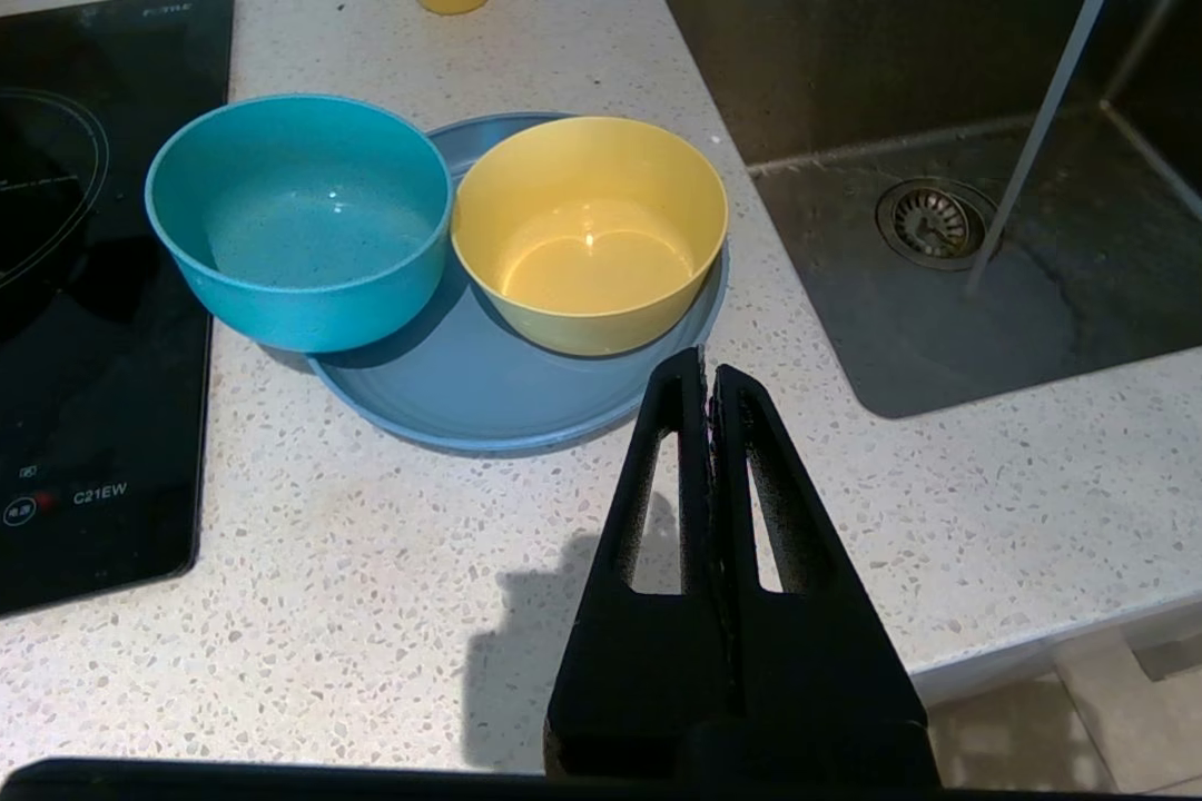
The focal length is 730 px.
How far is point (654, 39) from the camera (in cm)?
47.0
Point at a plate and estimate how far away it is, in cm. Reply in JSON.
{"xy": [468, 391], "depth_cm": 32.0}
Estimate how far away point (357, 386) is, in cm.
31.4
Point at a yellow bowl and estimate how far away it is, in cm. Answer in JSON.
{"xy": [591, 198], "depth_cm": 36.2}
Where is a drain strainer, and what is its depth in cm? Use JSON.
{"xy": [933, 209], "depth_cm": 66.3}
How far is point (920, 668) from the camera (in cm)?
26.5
